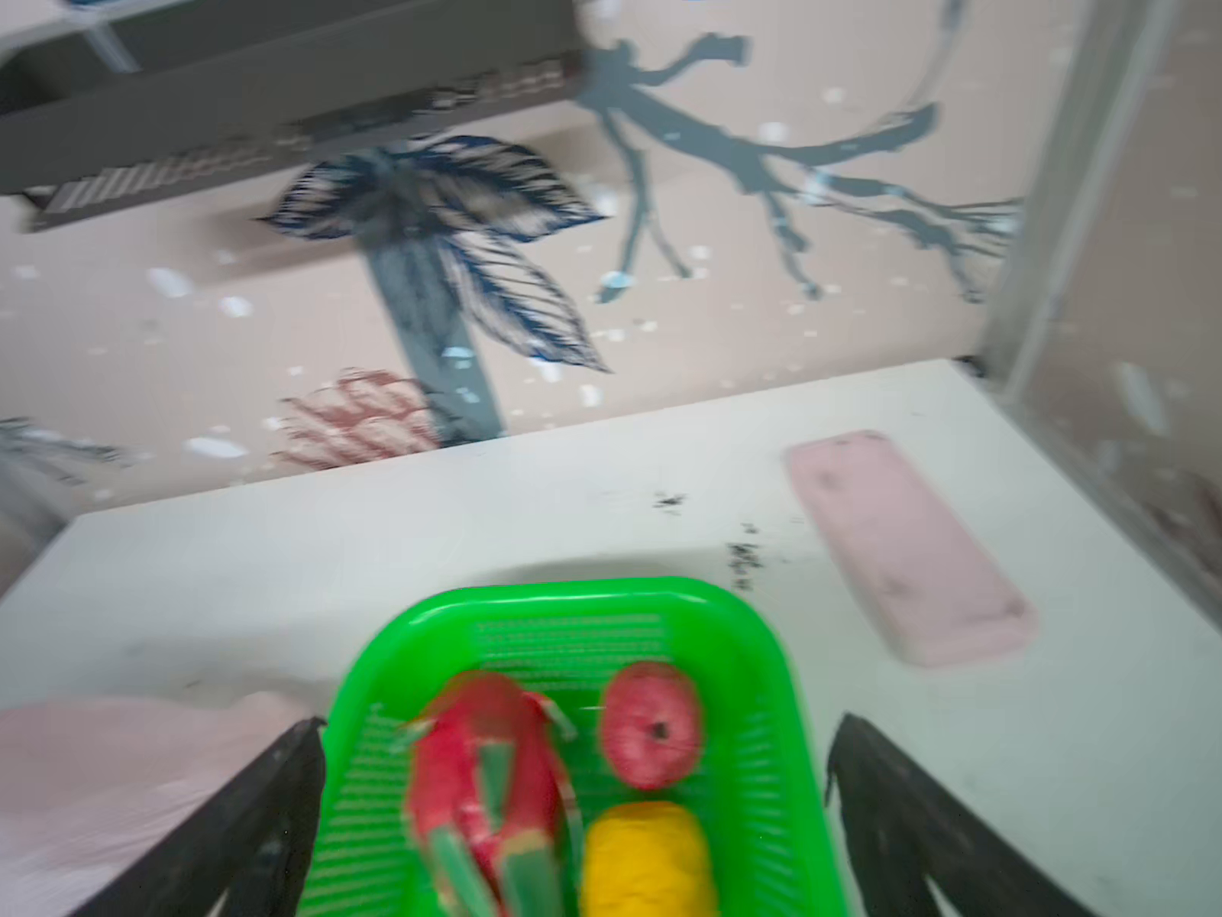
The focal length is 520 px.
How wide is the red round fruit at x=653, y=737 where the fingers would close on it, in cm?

6.0cm

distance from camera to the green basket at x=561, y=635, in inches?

13.6in

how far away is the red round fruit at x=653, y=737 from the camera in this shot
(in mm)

293mm

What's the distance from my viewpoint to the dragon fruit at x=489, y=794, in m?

0.264m

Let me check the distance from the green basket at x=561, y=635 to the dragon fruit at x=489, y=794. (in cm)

10.2cm

